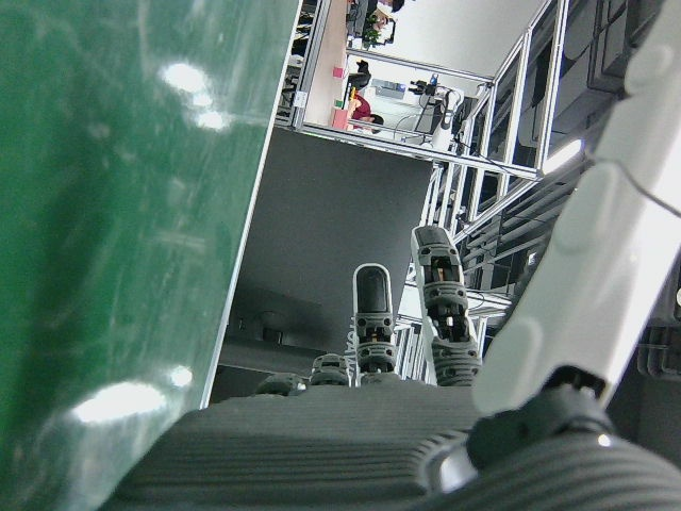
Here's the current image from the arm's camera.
what is distance of point (578, 225) to the camera
Give it in cm. 7.3 cm
Please tell me whether point (171, 223) or point (180, 467) is farther from the camera. point (171, 223)
how much further is point (265, 50) than point (64, 216) from the cam
Give it in cm. 13.6 cm
Distance between point (171, 223) and point (265, 50) please
Give it in cm. 11.5 cm
How far off is point (242, 490) from whoever took this picture in cm? 7.4 cm
